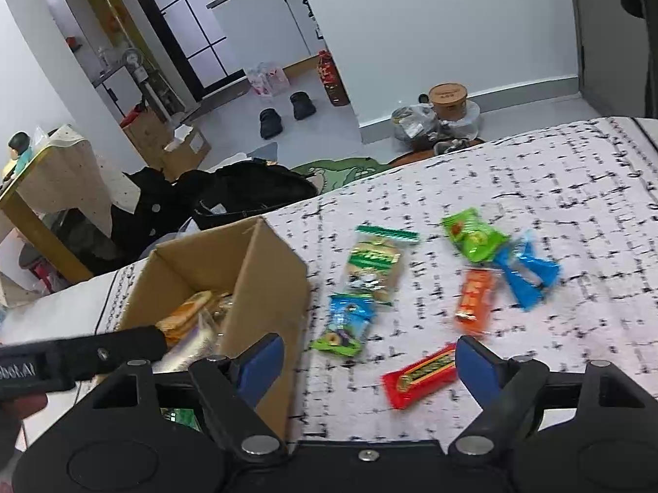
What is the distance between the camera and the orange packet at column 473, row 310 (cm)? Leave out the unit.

25.9

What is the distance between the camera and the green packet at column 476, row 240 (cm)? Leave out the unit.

29.5

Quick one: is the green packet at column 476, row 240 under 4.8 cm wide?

Yes

